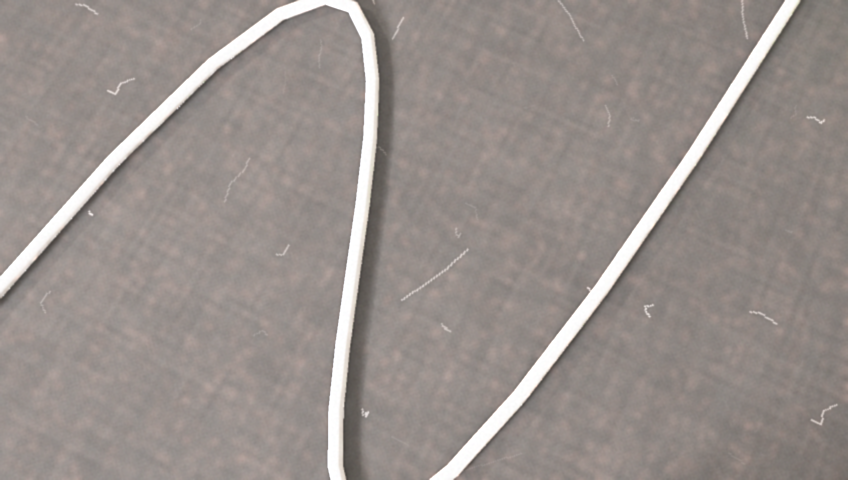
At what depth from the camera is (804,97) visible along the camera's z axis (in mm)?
352

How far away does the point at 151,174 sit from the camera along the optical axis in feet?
1.106

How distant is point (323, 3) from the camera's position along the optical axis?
0.359m

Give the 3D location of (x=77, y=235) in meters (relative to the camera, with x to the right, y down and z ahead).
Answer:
(-0.114, -0.001, 0.329)

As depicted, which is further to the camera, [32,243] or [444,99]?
[444,99]

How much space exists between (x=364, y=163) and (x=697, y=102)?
0.118m

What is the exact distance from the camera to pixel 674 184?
0.334 meters

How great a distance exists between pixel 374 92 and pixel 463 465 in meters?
0.129

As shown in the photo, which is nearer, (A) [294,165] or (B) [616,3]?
(A) [294,165]

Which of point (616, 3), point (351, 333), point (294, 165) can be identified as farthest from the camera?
point (616, 3)

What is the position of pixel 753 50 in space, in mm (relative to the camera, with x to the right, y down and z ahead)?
(117, -68, 358)

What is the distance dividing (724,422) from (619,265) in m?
0.058

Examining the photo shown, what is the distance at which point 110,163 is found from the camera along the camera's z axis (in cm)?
33.4

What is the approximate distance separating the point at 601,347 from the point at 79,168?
18.3 centimetres

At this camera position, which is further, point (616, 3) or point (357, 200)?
point (616, 3)

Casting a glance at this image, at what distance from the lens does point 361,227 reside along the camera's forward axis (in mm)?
327

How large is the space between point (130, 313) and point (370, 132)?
0.098 metres

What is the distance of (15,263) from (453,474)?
154 millimetres

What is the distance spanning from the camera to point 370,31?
353 millimetres

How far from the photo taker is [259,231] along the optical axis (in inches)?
13.02

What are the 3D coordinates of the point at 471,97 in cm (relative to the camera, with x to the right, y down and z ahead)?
(1.7, -5.0, 34.9)

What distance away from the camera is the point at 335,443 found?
30.2 centimetres

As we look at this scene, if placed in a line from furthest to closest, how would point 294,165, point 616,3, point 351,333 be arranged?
point 616,3
point 294,165
point 351,333
